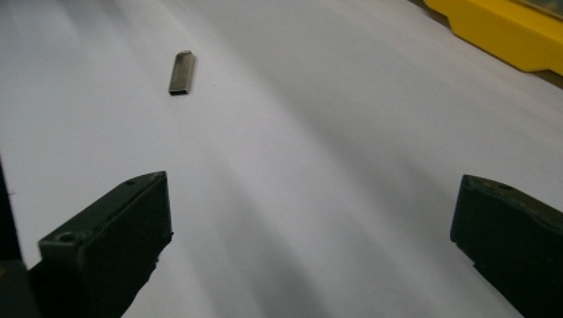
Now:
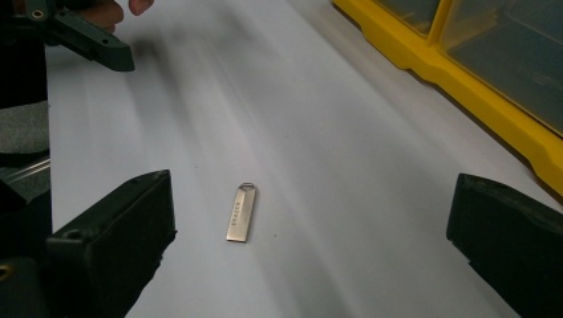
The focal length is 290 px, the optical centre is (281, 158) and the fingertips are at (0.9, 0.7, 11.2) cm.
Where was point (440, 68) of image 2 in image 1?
out of view
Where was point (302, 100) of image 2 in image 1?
out of view
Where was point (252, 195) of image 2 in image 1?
[190, 59]
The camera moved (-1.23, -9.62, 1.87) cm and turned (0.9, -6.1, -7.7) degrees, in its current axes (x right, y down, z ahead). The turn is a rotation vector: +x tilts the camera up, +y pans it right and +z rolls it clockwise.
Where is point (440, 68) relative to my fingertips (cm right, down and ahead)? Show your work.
Same point in image 1: out of view, so can't triangulate
Depth ≈ 19.4 cm
Right of the camera ≈ 10.8 cm
Down from the camera ≈ -6.1 cm
Offset = (right, down, depth) - fingertips = (10.8, -6.1, 19.4) - (0.9, 0.7, 11.2) = (9.9, -6.8, 8.2) cm
Is that point where the fingertips would close? no
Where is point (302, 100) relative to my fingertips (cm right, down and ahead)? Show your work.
Same point in image 1: out of view, so can't triangulate
Depth ≈ 22.9 cm
Right of the camera = (x - centre x) × depth / focal length = (302 - 281) × 22.9 / 290 = 1.7 cm
Down from the camera = (y - centre y) × depth / focal length = (100 - 158) × 22.9 / 290 = -4.6 cm
Offset = (right, down, depth) - fingertips = (1.7, -4.6, 22.9) - (0.9, 0.7, 11.2) = (0.8, -5.3, 11.7) cm
Is that point where the fingertips would close? no
